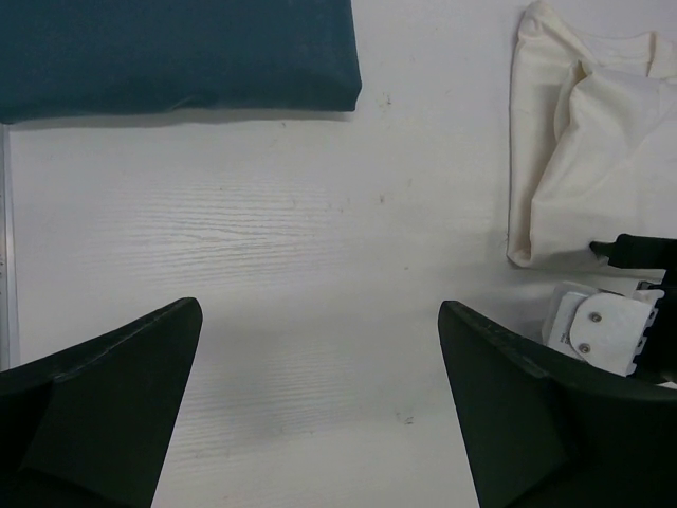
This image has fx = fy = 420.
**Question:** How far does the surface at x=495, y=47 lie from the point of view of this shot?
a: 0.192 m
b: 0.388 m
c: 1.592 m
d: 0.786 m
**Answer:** b

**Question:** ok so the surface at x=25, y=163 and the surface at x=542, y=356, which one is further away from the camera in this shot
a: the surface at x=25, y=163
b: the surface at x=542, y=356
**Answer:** a

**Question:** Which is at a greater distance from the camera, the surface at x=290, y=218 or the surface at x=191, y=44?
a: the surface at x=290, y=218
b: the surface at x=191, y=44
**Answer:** a

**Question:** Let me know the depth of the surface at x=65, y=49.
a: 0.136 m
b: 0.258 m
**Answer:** b

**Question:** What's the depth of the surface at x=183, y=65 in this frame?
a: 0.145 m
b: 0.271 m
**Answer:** b

